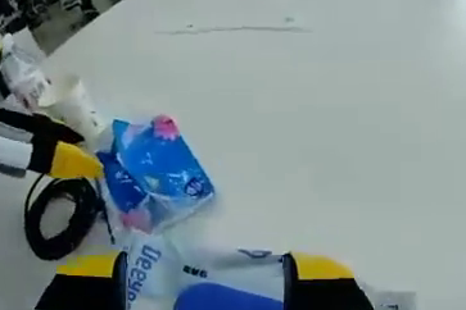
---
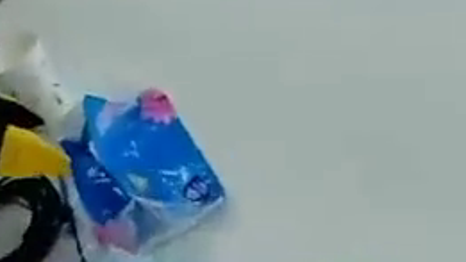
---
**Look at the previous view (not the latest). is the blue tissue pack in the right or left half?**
left

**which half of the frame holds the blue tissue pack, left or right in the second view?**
left

